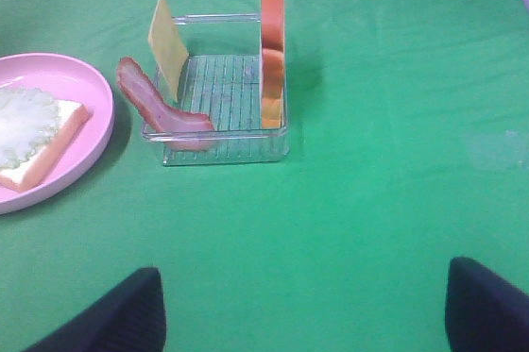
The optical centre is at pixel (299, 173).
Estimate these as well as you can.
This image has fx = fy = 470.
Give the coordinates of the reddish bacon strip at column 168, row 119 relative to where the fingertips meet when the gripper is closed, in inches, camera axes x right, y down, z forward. (-4.9, -3.2, 12.9)
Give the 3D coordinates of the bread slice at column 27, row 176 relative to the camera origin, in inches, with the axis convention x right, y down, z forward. (-9.6, 0.1, 16.8)
